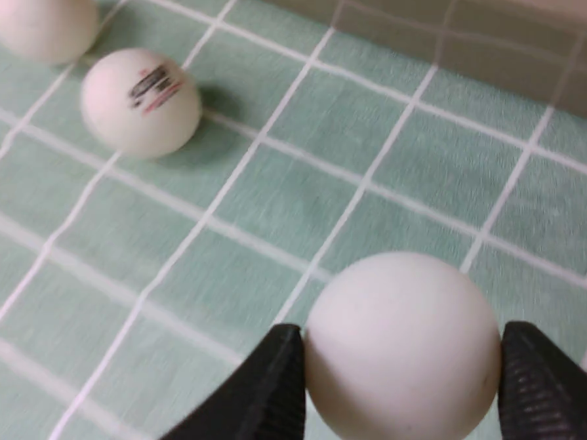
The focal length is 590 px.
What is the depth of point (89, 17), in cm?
23.5
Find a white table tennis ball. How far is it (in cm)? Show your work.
Location: (402, 336)
Edge pixels: (305, 346), (500, 346)
Span in pixels = 500 - 305 = 195 px
Real span ≈ 3.5 cm
Distance = focal length * real span / span in pixels = 590 * 3.5 / 195 = 10.6 cm
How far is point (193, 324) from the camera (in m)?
0.197
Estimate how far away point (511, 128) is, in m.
0.207
